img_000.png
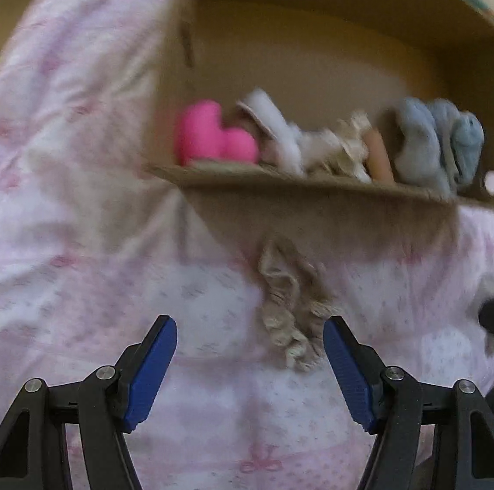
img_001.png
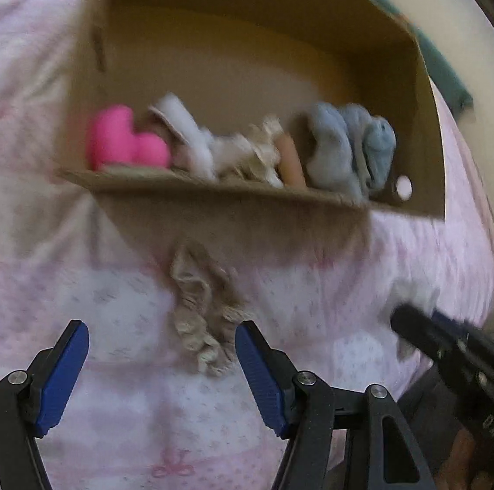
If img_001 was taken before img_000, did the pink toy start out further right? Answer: no
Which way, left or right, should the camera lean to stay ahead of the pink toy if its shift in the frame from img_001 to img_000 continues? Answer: right
